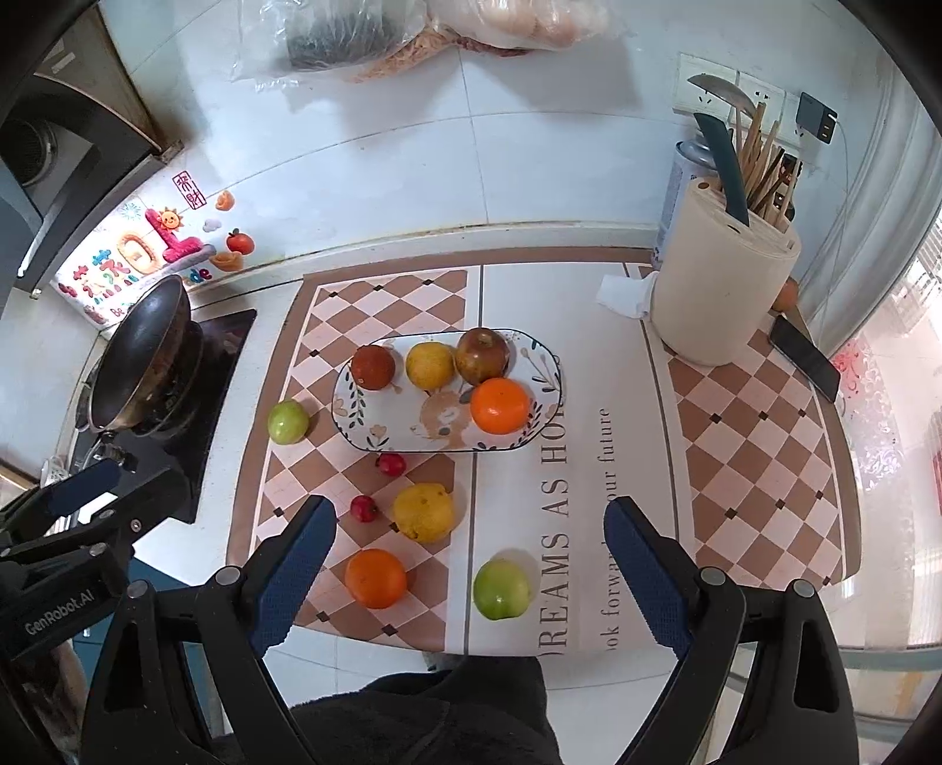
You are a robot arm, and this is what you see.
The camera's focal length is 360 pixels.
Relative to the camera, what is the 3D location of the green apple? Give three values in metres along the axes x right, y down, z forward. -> (0.030, 0.173, 0.298)
